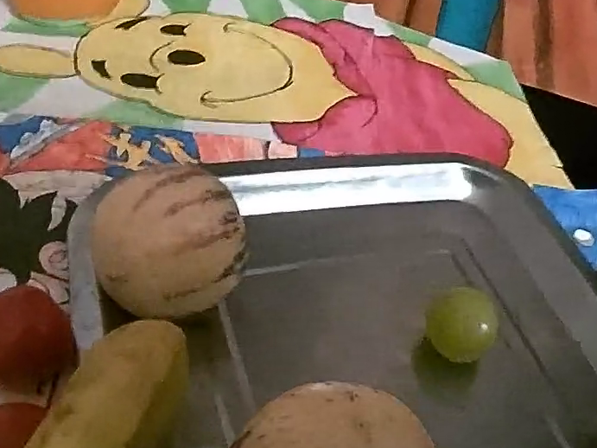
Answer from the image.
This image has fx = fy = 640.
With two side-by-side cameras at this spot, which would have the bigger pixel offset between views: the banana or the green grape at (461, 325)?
the banana
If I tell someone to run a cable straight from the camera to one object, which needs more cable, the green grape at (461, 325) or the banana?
the green grape
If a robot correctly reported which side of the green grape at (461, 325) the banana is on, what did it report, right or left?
left
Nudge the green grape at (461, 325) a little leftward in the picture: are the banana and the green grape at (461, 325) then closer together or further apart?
closer together
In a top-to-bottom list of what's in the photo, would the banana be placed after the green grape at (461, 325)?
yes
